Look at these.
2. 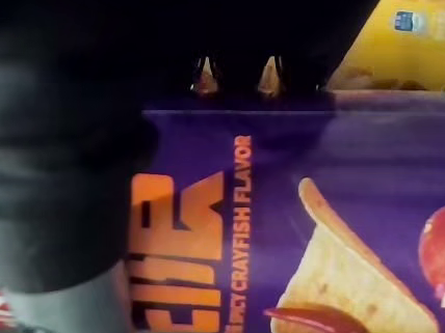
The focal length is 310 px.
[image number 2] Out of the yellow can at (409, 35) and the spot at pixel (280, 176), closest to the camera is the spot at pixel (280, 176).
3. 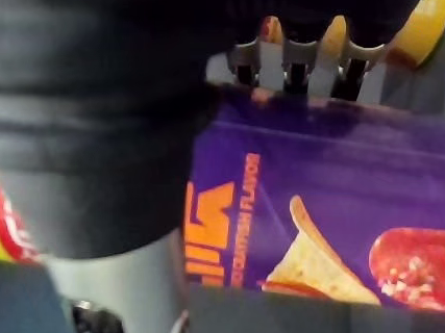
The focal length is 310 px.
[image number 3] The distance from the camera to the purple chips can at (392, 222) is 7.7 centimetres.
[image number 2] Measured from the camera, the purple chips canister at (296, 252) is 7.8 centimetres away.
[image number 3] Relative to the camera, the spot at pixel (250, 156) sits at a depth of 8.0 centimetres.
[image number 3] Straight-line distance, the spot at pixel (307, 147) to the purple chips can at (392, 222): 2.9 centimetres.
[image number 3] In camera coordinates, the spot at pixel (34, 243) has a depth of 6.3 centimetres.
